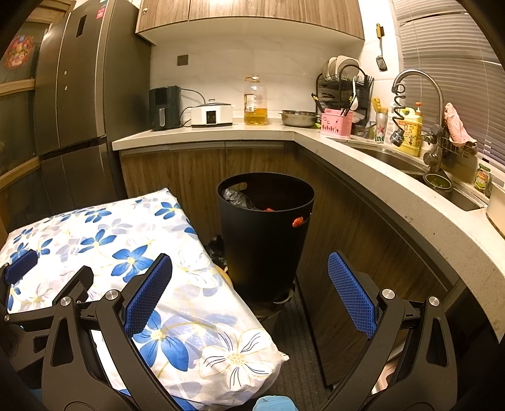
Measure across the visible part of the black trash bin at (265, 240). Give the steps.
Physical size ≈ 36.0 cm
Edge pixels: (265, 172), (265, 302)
Apparent size = 302 − 172 = 130 px
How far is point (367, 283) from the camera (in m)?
0.074
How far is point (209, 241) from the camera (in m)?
1.154
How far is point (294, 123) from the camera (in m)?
1.174
